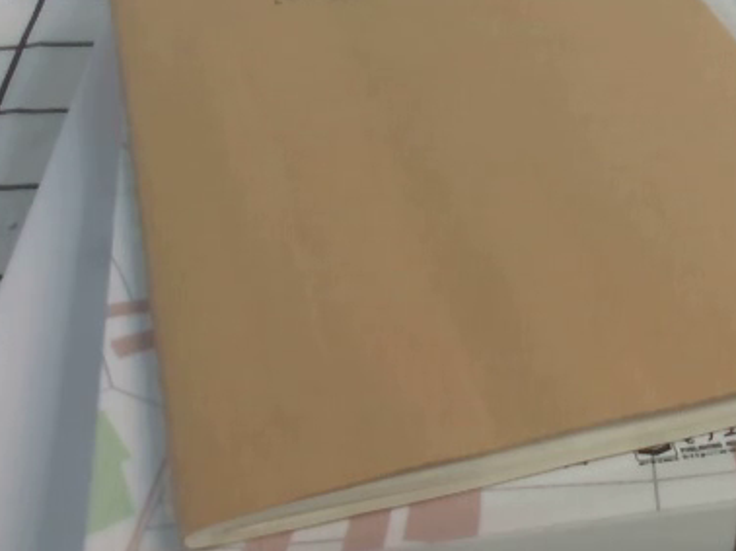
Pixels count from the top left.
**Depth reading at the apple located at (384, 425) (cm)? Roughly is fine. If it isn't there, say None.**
None

**What's the extra depth of the tan notebook located at (507, 160) beyond pixel (162, 481) (cm)? Roughly is fine. If it isn't there, say None.**
4 cm.

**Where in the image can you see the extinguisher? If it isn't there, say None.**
None

